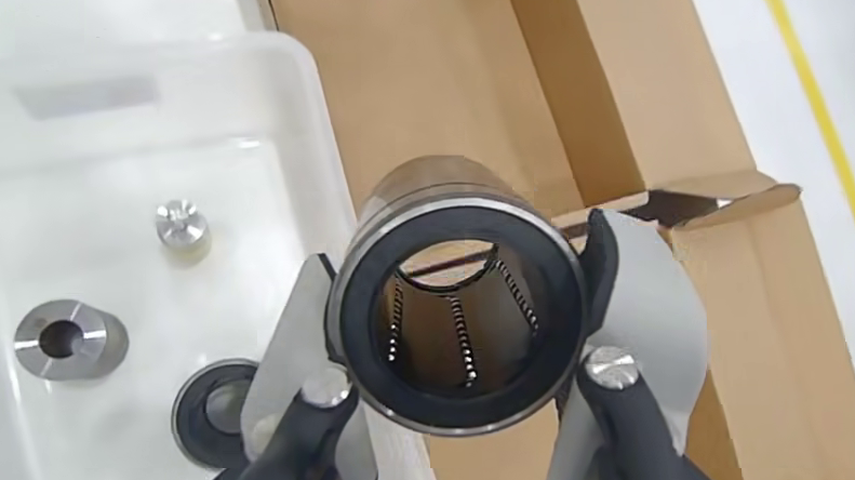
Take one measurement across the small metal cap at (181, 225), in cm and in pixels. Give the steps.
Physical span ≈ 2.7 cm
Edges: (172, 199), (189, 249)
Span in pixels = √((189 - 172)² + (249 - 199)²) = 53 px
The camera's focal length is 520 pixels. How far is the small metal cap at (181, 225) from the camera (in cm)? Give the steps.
Depth = focal length · physical span / span in pixels = 520 · 2.7 / 53 = 26.5 cm
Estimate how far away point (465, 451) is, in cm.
34.9
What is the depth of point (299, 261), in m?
0.334
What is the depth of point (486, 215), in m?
0.097
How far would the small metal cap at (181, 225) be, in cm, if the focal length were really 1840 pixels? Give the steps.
Depth = focal length · physical span / span in pixels = 1840 · 2.7 / 53 = 93.7 cm
